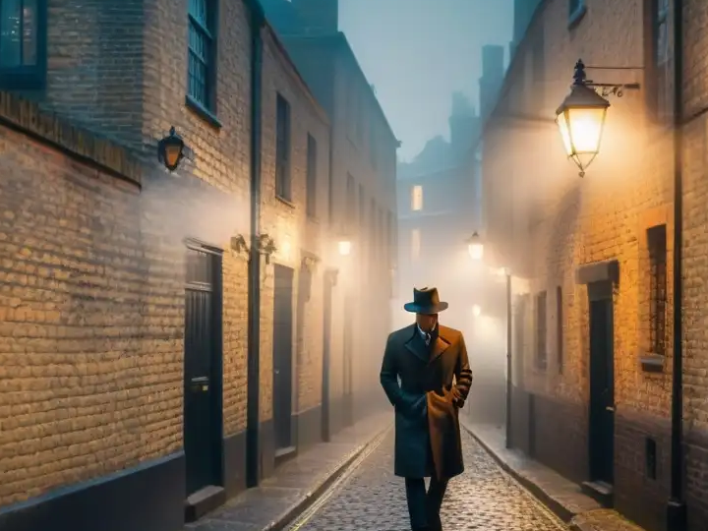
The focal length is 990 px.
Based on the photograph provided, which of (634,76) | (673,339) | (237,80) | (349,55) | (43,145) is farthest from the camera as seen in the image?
(349,55)

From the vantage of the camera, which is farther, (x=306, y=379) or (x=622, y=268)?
(x=306, y=379)

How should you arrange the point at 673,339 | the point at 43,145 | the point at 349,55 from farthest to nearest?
the point at 349,55
the point at 673,339
the point at 43,145

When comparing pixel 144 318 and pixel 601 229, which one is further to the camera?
pixel 601 229

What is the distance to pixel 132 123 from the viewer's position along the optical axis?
958 cm

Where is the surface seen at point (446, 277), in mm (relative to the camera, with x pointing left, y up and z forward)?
(-5016, -666, 53547)

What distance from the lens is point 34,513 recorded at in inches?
275

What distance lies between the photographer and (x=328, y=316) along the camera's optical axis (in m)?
21.2

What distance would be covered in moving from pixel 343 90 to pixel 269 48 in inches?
431

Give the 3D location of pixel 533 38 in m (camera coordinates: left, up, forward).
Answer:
(-3.10, 3.91, 17.22)

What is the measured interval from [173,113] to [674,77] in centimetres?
496

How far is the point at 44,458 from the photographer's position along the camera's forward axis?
7283 millimetres

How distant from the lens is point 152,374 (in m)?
9.54

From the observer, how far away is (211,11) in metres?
12.2

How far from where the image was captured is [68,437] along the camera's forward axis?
7687mm

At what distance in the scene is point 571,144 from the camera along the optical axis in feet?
30.5

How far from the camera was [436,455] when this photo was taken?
27.7 ft

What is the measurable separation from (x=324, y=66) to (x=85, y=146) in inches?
696

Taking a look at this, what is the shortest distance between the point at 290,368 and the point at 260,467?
3959 mm

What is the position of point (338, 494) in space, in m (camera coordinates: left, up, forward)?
(0.20, -3.04, 13.13)

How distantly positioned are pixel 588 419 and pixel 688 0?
19.0 ft

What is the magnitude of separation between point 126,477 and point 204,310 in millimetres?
3313

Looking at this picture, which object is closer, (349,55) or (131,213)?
(131,213)
